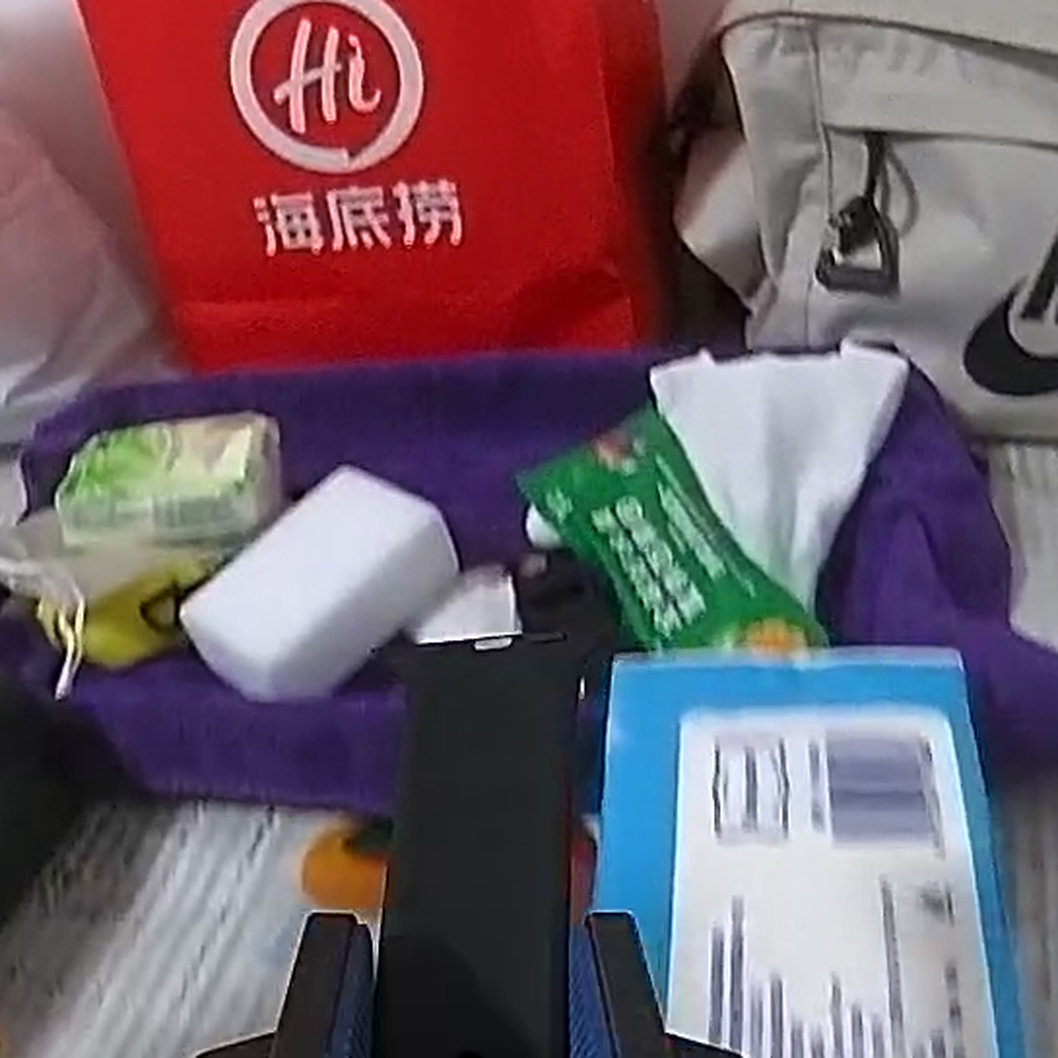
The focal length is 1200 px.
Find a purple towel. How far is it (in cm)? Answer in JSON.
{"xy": [925, 563], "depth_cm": 34.7}
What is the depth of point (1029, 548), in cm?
40.3
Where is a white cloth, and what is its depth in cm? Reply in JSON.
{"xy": [785, 441], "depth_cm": 38.6}
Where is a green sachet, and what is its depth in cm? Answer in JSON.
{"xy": [633, 511], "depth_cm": 39.6}
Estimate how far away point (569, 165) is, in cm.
45.1
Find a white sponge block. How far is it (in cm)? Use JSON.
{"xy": [352, 563], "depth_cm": 37.9}
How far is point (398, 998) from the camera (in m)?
0.122
